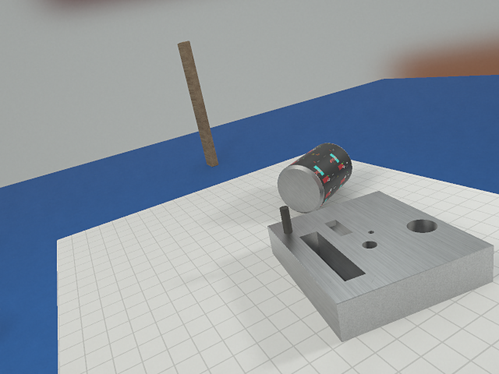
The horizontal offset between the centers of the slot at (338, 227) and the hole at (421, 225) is 8.2 centimeters.
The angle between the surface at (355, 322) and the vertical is 0°.
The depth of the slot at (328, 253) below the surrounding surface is 3.0 centimeters.
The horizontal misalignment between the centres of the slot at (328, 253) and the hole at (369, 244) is 4.0 centimeters.
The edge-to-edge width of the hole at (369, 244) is 1.4 centimeters.
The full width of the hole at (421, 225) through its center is 2.8 centimeters.
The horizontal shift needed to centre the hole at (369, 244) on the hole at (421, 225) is 6.0 centimeters.
